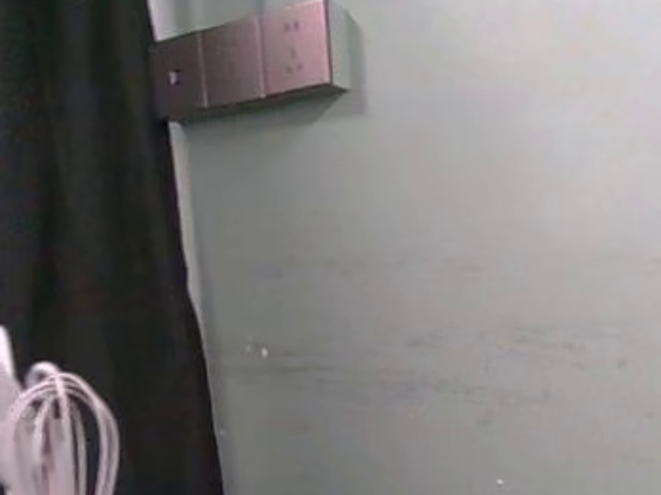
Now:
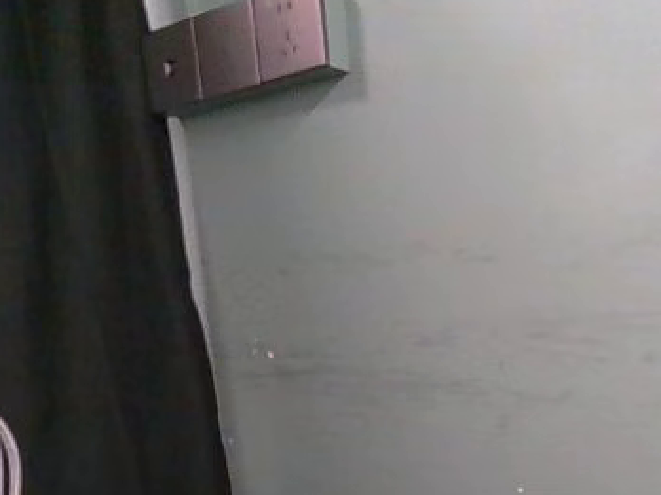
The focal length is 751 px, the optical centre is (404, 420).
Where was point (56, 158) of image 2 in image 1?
[63, 158]
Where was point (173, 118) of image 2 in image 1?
[175, 124]
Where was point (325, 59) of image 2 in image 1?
[329, 77]
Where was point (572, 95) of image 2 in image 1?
[558, 123]
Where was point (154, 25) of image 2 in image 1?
[161, 36]
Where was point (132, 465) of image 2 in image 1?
[127, 455]
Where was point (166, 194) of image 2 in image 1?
[166, 196]
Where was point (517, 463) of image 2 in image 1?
[499, 457]
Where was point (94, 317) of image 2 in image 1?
[95, 312]
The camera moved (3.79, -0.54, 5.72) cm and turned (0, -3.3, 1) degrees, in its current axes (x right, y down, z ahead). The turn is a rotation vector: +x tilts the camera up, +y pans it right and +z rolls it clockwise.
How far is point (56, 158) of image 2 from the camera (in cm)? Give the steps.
Same point in image 1: (63, 158)
Lens distortion: small
Without the rotation = (63, 158) rotated by (0, 3.3, -1) degrees = (110, 170)
Disparity in x = 110 - 56 = 54 px
Pixels from centre = 110 - 404 = -294 px
Depth = (focal length * move right - pixels from centre * move ahead) / disparity = (751 * 3.79 - (-294) * 5.72) / 54 = (2846.29 - (-1681.68)) / 54 = 4527.97 / 54 = 83.9 cm
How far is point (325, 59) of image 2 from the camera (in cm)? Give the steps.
Same point in image 1: (329, 77)
Lens distortion: small
Without the rotation = (329, 77) rotated by (0, 3.3, -1) degrees = (367, 79)
Disparity in x = 367 - 325 = 42 px
Pixels from centre = 367 - 404 = -37 px
Depth = (focal length * move right - pixels from centre * move ahead) / disparity = (751 * 3.79 - (-37) * 5.72) / 42 = (2846.29 - (-211.64)) / 42 = 3057.93 / 42 = 72.8 cm
